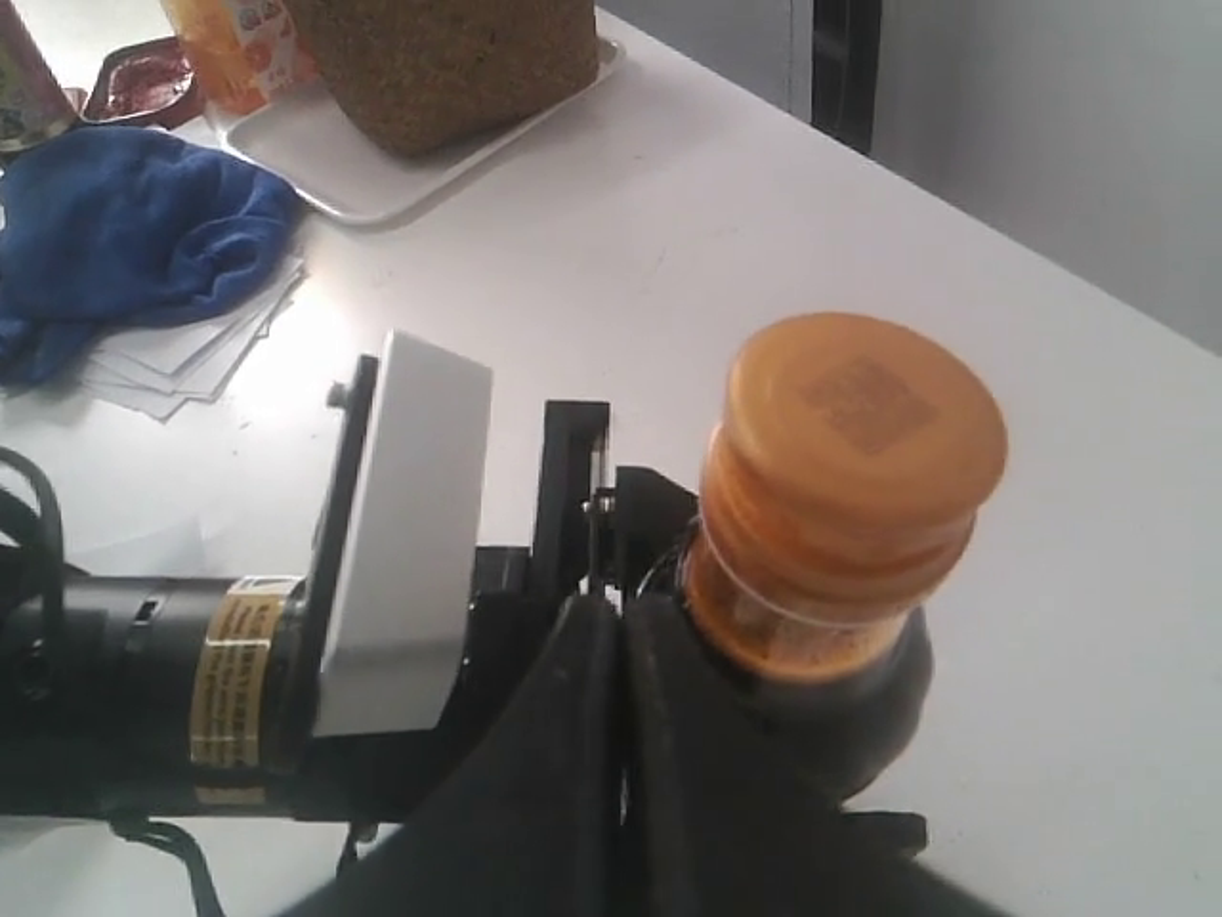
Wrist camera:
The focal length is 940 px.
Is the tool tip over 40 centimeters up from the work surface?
no
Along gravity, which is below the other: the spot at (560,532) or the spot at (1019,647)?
The spot at (1019,647) is lower.
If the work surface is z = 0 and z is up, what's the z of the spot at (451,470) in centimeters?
Its height is 21.1 centimeters.
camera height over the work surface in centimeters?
It's 33.7 centimeters up.
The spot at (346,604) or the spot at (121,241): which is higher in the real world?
The spot at (346,604) is higher.
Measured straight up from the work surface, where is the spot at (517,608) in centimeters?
Its height is 16.1 centimeters.
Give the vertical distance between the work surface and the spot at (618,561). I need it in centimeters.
Its height is 14.4 centimeters.
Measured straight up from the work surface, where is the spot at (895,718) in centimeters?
Its height is 16.3 centimeters.
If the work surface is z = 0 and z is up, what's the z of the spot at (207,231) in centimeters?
Its height is 1.6 centimeters.
